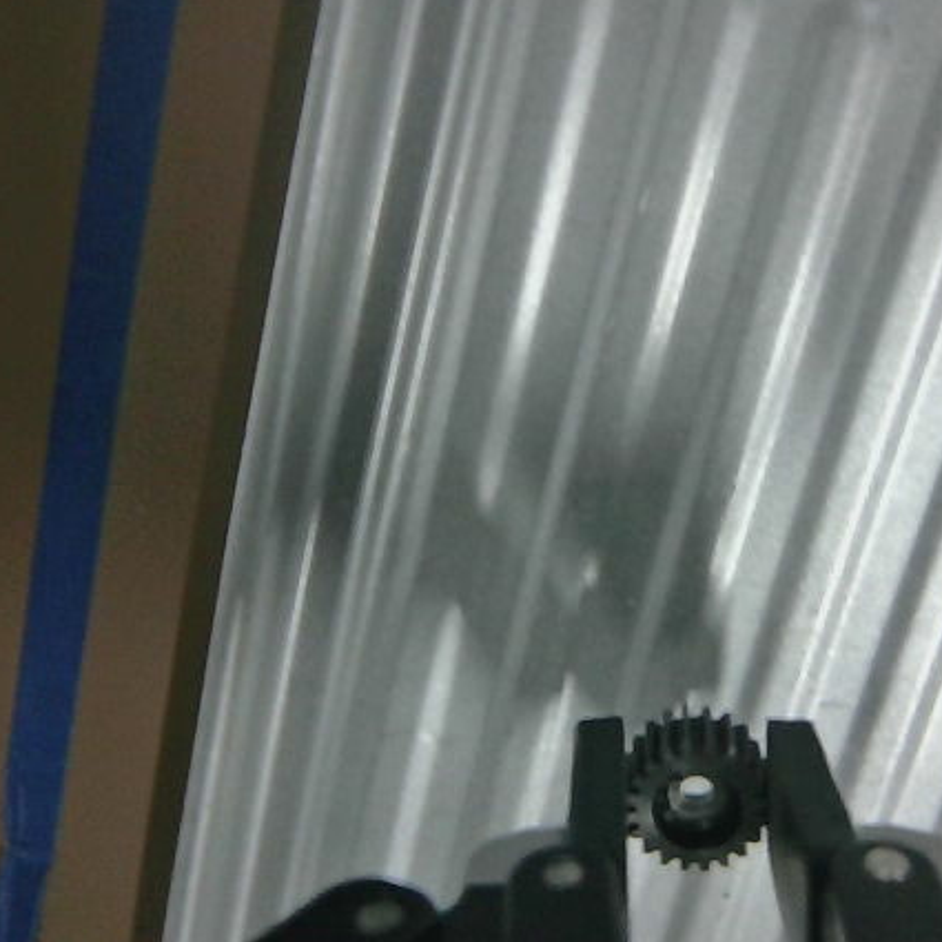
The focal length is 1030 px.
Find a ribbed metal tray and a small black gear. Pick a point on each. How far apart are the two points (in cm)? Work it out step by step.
Ribbed metal tray: at (799, 298), depth ≈ 15.5 cm
Small black gear: at (694, 768), depth ≈ 14.7 cm
Gap in the image plane ≈ 7.0 cm
Depth gap = 15.5 - 14.7 = 0.8 cm
Straight-line distance = sqrt(gap in the image plane^2 + depth gap^2) = sqrt(7.0^2 + 0.8^2) = 7.0 cm
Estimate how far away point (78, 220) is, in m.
0.152
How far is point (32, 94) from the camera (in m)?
0.147
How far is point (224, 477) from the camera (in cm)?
16.2
